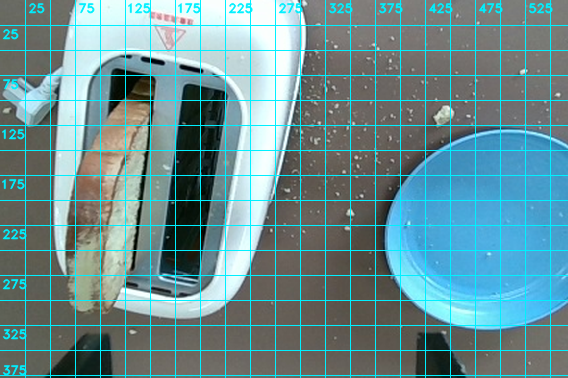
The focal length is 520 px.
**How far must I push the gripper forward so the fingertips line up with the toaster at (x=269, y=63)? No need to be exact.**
13 cm from the fingertips.

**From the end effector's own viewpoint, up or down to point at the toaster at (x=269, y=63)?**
The answer is up.

